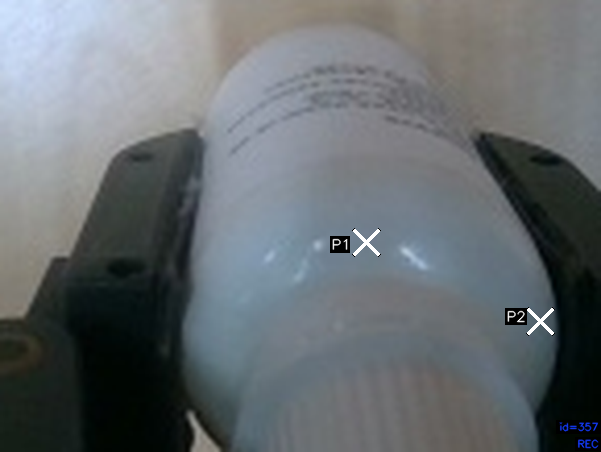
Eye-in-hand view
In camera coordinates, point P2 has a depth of 8 cm.
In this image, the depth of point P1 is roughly 7 cm.
